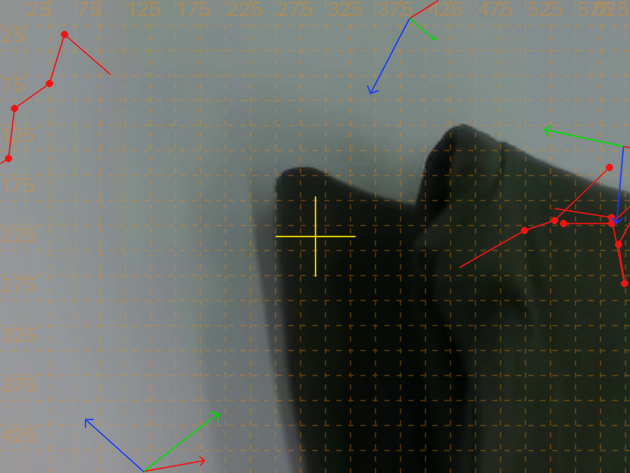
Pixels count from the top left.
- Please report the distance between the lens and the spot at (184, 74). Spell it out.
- Ten inches.
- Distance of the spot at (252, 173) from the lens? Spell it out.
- Ten inches.
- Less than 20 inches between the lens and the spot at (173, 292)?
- Yep.
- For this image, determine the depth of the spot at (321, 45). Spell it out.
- Eleven inches.
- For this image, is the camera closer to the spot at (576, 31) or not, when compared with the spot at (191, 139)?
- Nope.
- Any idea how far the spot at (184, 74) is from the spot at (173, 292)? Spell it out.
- Two inches.
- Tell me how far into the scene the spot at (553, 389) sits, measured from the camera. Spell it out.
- Ten inches.
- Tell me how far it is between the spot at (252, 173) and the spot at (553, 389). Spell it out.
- Three inches.
